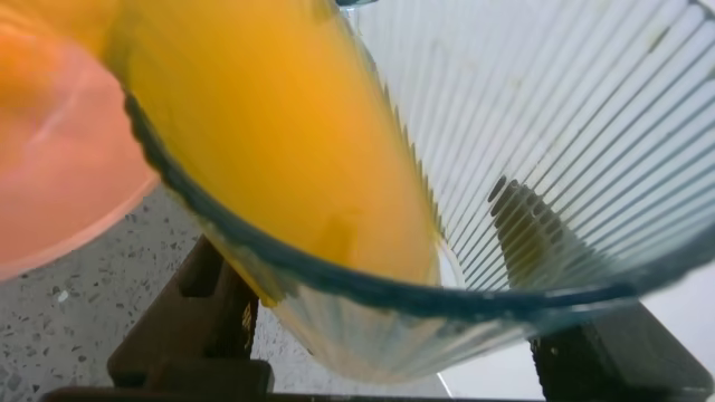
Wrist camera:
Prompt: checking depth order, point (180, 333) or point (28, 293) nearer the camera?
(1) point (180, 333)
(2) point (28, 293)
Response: 1

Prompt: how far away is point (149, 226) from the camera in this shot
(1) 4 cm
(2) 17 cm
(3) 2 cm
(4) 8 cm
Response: 2

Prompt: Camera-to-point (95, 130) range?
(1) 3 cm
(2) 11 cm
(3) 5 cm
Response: 2

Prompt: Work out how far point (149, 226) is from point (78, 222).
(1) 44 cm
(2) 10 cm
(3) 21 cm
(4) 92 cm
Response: 2

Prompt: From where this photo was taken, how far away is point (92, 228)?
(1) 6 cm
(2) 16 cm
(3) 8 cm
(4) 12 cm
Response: 3

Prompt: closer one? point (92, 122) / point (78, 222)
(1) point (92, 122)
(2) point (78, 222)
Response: 2

